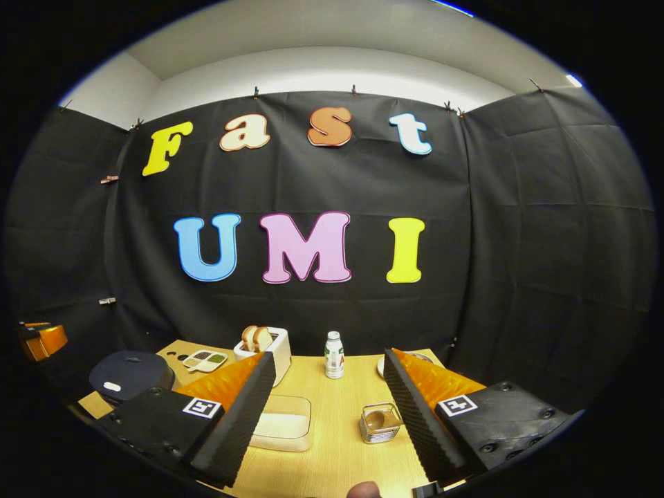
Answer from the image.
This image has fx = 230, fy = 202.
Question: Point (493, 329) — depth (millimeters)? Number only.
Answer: 776

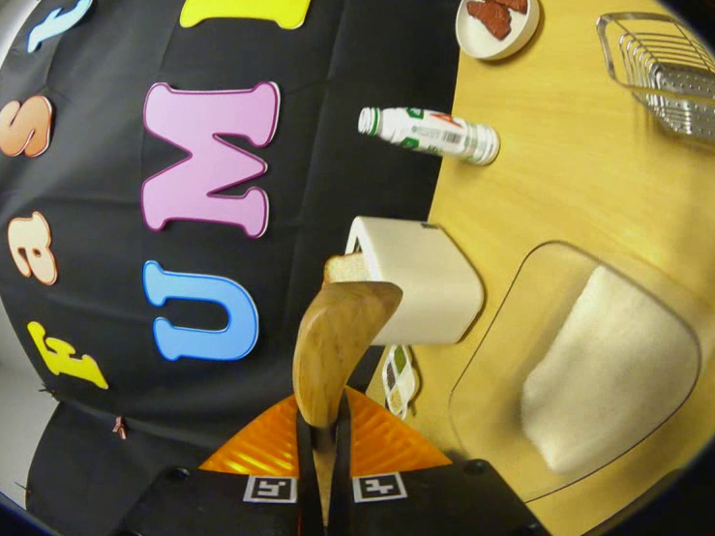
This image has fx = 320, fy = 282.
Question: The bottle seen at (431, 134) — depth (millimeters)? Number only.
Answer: 351

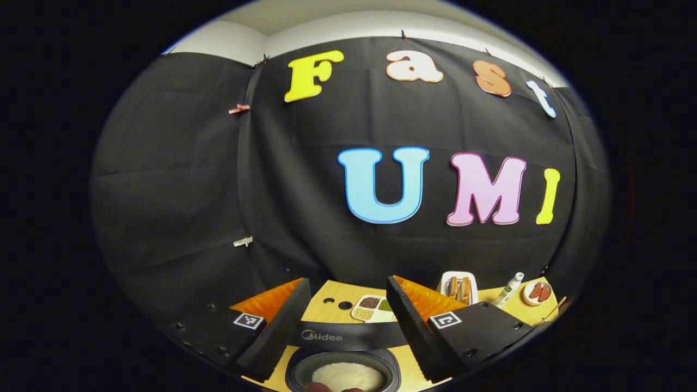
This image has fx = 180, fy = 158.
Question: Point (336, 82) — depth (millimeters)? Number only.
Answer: 598

